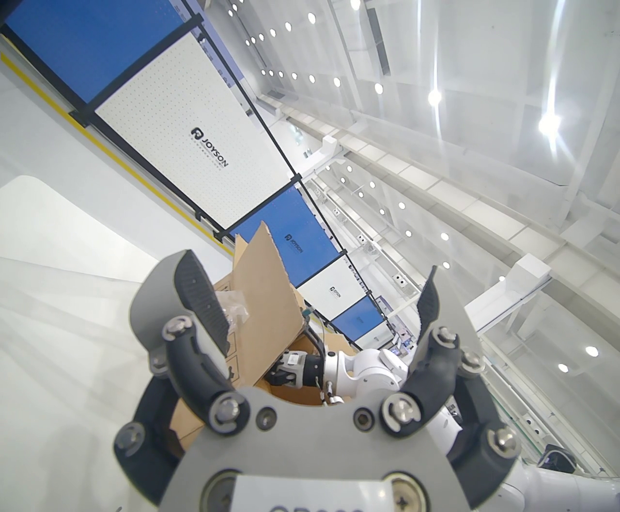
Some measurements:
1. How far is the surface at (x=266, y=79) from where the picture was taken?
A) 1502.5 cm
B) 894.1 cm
B)
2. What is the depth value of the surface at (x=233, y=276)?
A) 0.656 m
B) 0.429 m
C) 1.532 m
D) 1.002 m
B)
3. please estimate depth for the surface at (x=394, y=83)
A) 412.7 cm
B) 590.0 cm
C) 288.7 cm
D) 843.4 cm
B)
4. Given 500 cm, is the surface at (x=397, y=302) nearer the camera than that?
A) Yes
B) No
B)
